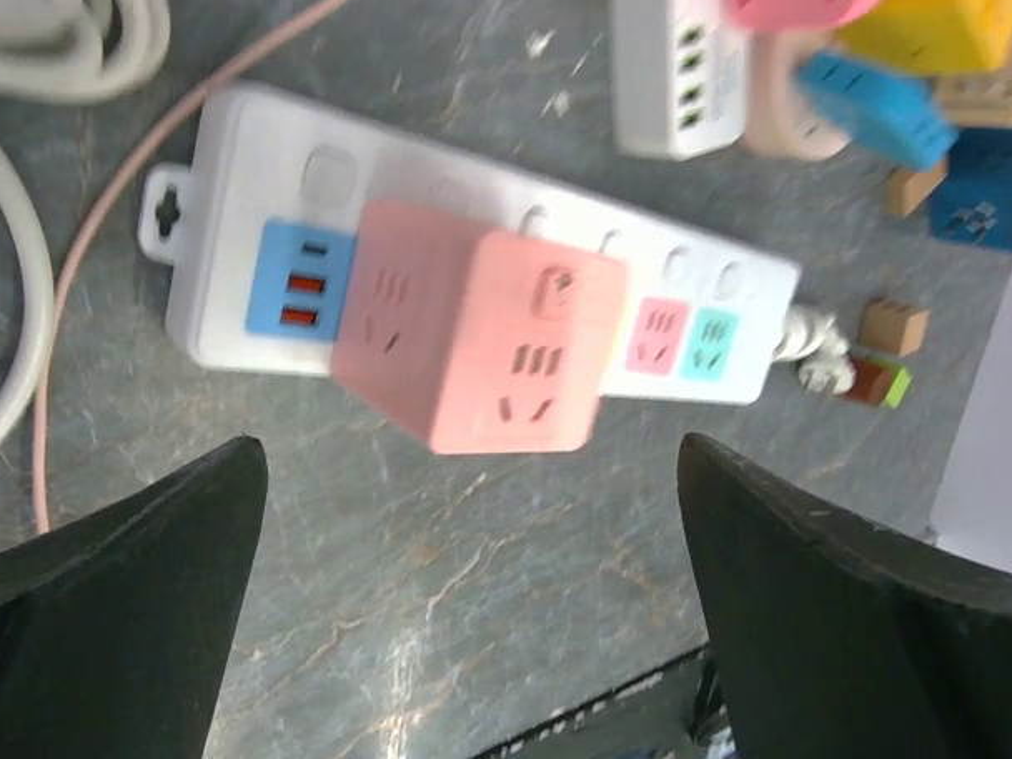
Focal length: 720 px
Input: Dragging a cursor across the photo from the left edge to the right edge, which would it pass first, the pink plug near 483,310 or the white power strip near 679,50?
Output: the pink plug
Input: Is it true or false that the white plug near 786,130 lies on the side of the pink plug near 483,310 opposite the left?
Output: true
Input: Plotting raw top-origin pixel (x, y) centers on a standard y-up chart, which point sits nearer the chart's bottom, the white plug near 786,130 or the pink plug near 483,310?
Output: the white plug
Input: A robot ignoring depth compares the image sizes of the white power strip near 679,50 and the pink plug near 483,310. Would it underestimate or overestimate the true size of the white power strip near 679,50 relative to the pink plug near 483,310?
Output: underestimate
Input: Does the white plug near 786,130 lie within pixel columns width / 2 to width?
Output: yes
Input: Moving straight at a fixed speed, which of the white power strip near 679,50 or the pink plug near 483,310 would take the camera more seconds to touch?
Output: the white power strip
